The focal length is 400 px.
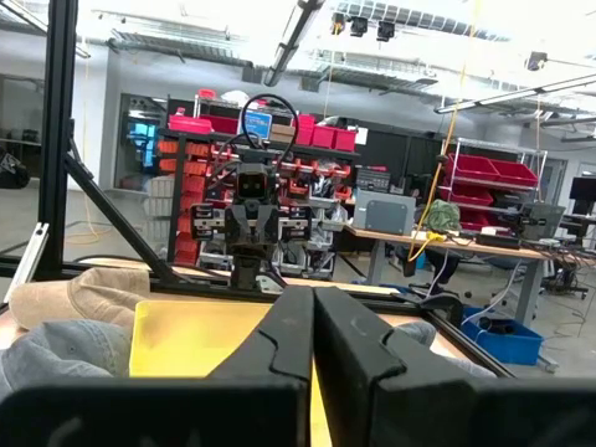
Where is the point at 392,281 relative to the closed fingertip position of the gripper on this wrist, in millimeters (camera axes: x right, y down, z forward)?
(703, 414, 2970)

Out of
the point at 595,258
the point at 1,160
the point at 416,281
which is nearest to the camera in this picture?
the point at 1,160

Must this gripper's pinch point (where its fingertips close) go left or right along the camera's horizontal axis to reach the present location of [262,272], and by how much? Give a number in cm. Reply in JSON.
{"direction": "left", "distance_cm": 7.4}

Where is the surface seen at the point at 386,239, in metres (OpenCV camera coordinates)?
(0.449, 0.079, 2.098)

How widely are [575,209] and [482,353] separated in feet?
13.036

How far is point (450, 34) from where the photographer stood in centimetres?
367.9

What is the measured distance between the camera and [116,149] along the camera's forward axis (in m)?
4.414

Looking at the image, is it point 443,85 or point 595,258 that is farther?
point 443,85

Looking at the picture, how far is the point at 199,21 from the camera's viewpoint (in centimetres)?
367.2

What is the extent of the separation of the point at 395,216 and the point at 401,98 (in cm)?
275.2

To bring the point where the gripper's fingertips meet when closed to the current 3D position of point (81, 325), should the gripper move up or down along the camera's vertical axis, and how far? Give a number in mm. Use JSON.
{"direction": "down", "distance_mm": 95}

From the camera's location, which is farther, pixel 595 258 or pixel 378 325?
pixel 595 258

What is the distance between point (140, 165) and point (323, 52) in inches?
91.71

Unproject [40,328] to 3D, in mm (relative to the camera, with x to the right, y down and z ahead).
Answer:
(-271, 110, 403)

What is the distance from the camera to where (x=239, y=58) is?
14.036ft

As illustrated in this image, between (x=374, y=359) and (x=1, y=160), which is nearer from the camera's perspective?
(x=374, y=359)

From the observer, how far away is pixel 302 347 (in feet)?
0.222

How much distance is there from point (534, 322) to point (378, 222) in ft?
5.684

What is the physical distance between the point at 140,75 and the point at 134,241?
4.286 m

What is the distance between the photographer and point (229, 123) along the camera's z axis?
2408mm

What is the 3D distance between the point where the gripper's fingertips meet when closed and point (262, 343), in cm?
4.3

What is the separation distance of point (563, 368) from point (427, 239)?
1.121 m

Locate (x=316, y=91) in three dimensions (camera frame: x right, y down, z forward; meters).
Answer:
(0.191, -1.457, 4.472)

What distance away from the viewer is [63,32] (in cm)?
61.2

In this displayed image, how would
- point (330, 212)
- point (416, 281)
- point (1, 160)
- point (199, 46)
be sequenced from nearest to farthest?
1. point (1, 160)
2. point (330, 212)
3. point (416, 281)
4. point (199, 46)

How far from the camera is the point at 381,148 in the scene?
3896mm

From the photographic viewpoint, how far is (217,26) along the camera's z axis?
145.11 inches
